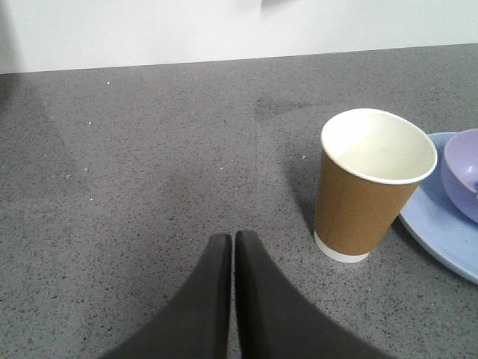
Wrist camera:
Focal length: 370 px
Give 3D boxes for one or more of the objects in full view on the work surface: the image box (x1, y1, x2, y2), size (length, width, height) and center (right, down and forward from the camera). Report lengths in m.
1. brown paper cup: [314, 108, 437, 263], [0.086, 0.083, 0.128], [0.110, 0.015, 0.343] m

